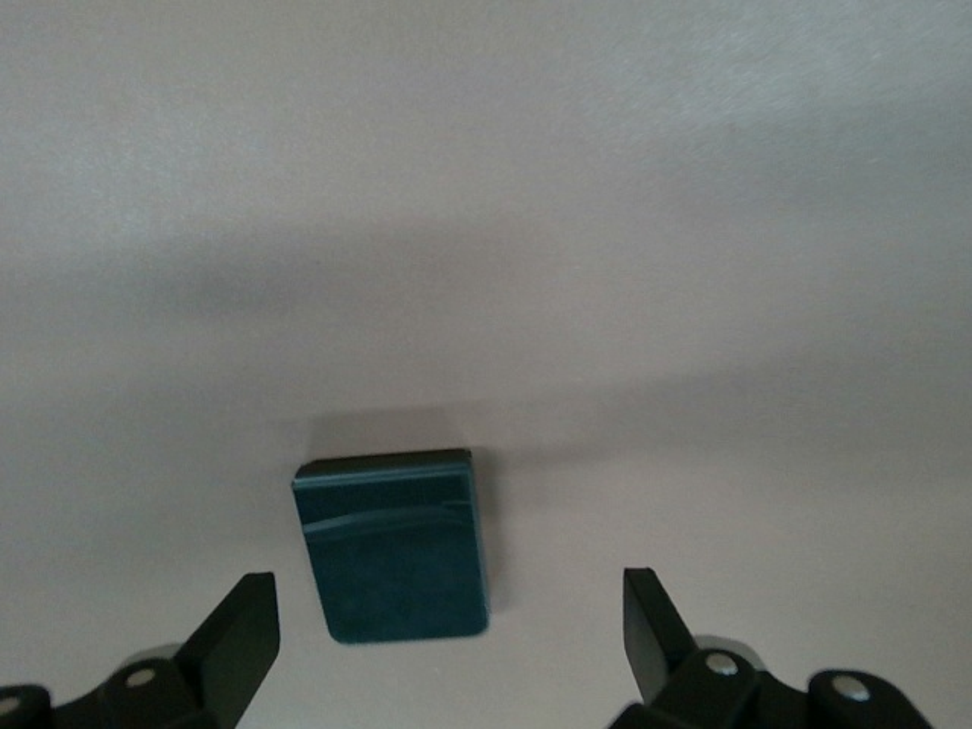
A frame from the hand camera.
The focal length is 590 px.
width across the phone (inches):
2.7
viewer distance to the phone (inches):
9.1
